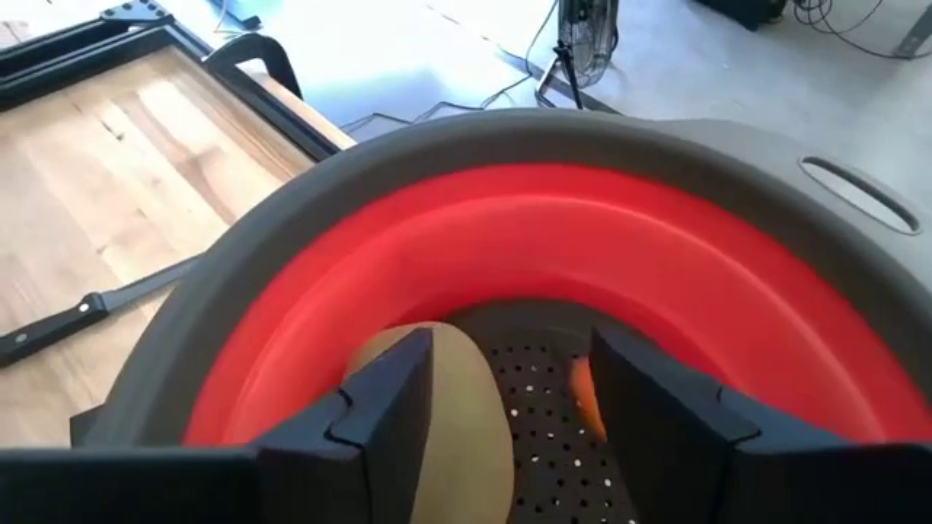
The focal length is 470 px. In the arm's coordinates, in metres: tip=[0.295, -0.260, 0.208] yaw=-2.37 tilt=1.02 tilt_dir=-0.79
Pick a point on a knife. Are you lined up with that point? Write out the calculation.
Knife: pixel (50, 329)
Spot straight below the gripper: (507, 441)
Error right in the image ≈ -0.315 m
Error up in the image ≈ 0.112 m
Image right, in the arm's axes = (cos(yaw), sin(yaw)) = (cos(-2.37), sin(-2.37)) = (-0.717, -0.697)
Image up, in the arm's axes = (-sin(yaw), cos(yaw)) = (0.697, -0.717)
Move = error right × image right + error up × image up = -0.315 × (-0.717, -0.697) + 0.112 × (0.697, -0.717) = (0.304, 0.139) m
Goal = tip + move = (0.295, -0.260) + (0.304, 0.139) = (0.599, -0.121) m
Distance to move = √(0.304² + 0.139²) = 0.334 m
Lined up (within 0.02 m)? 0.334 ≥ 0.02, so no
